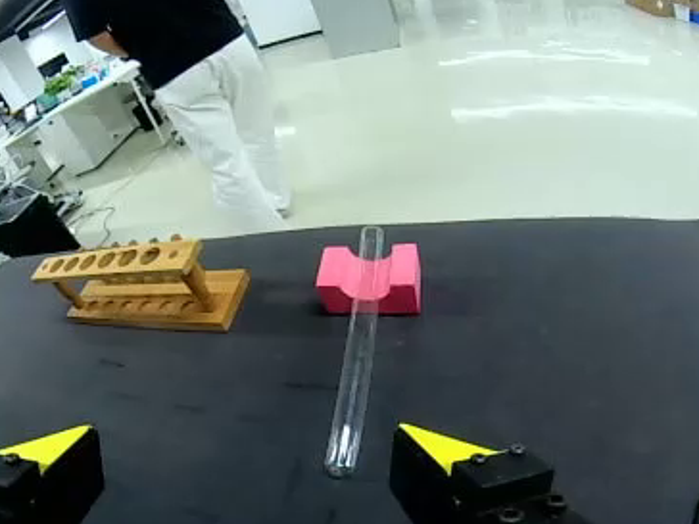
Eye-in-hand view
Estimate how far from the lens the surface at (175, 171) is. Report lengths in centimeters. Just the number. 258.3
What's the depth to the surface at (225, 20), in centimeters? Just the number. 113.1
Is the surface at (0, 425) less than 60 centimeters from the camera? Yes
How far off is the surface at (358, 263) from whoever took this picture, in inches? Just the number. 13.2
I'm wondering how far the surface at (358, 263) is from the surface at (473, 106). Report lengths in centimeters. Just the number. 230.6
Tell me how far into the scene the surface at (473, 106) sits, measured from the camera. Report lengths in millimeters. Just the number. 2287
